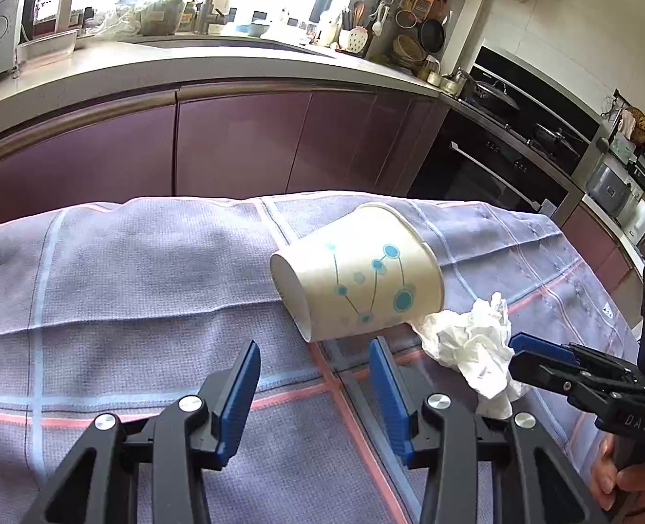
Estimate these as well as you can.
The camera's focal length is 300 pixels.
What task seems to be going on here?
Probably picking up a used cup and tissue

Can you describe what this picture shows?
A paper cup lies on its side next to a crumpled white tissue on a checked cloth, with black and blue grippers in front and a kitchen behind.

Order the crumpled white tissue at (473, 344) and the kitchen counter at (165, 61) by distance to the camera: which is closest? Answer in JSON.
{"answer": "crumpled white tissue"}

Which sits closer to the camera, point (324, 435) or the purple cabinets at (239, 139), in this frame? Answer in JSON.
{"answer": "point (324, 435)"}

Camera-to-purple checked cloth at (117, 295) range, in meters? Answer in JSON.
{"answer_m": 0.136}

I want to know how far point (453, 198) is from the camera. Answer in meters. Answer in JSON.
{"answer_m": 1.507}

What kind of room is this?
It is a kitchen, with cabinets, a counter and a stove in the background.

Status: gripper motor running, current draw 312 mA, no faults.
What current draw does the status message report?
312 mA

